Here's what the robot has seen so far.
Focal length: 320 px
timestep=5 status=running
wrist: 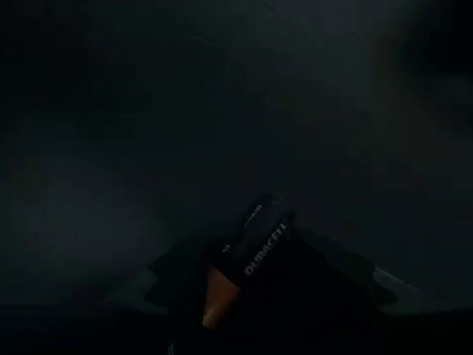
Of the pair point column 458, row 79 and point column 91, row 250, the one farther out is point column 458, row 79.
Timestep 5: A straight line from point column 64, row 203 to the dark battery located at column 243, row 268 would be 7.6cm long.
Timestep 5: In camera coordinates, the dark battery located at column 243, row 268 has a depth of 11.9cm.
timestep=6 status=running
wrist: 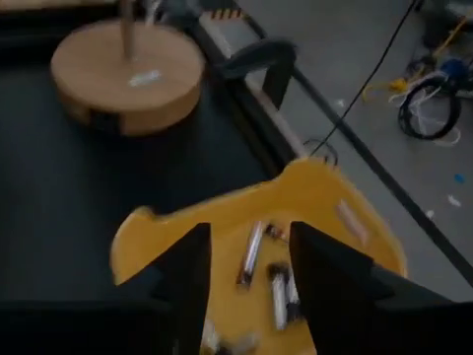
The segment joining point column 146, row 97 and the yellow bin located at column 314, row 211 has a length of 16.8cm.
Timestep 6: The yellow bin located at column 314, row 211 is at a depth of 24.0cm.
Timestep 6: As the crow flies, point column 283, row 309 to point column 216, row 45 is 28.8cm.
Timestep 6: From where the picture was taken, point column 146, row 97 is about 27.4cm away.
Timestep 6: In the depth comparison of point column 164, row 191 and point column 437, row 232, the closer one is point column 164, row 191.
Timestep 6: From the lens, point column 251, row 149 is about 30.3cm away.
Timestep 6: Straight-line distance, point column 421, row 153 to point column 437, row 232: 44.6cm.
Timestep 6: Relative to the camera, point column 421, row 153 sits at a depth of 159.5cm.
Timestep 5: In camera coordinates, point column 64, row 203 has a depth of 12.5cm.
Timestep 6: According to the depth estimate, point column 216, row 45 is 36.5cm from the camera.
